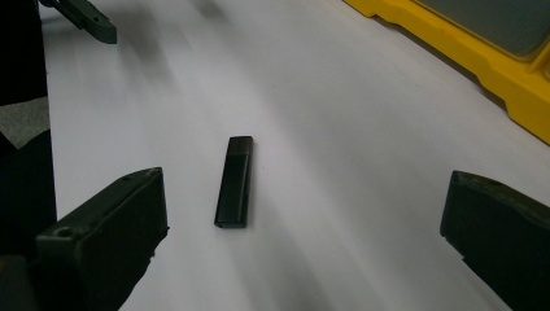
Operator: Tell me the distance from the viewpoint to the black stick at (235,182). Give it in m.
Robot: 0.168 m.
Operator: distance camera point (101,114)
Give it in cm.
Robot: 23.1 cm.
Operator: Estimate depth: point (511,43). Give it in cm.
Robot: 16.9 cm.
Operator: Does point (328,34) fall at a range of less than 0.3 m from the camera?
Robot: Yes.
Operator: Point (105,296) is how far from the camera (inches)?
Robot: 2.4 in.
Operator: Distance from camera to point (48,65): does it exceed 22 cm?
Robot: Yes.
